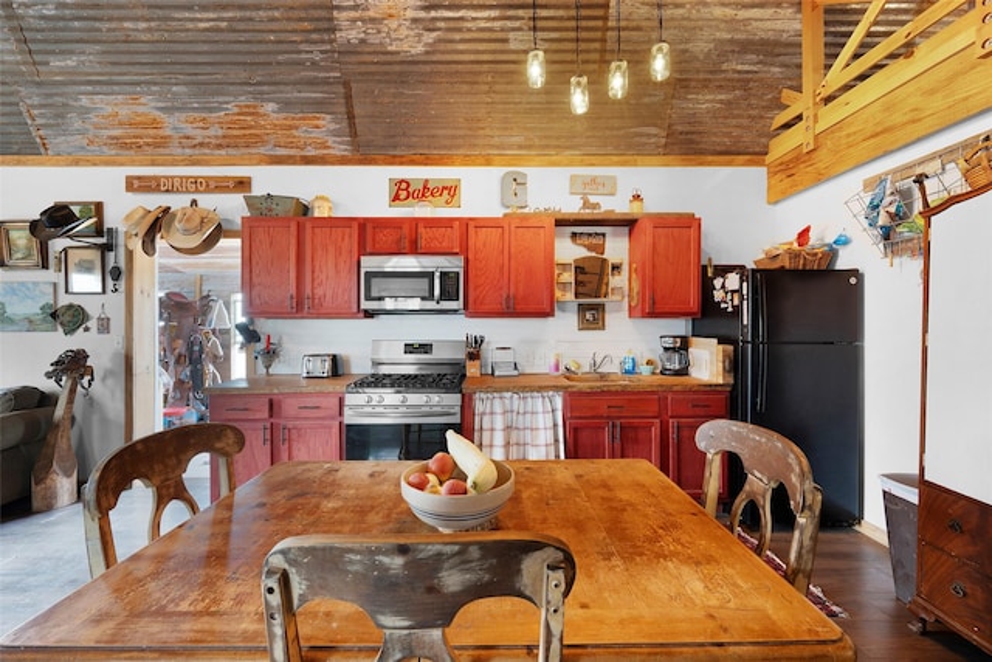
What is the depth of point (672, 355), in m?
3.893
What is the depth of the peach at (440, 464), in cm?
119.7
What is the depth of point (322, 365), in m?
3.893
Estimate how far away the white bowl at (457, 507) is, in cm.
106.6
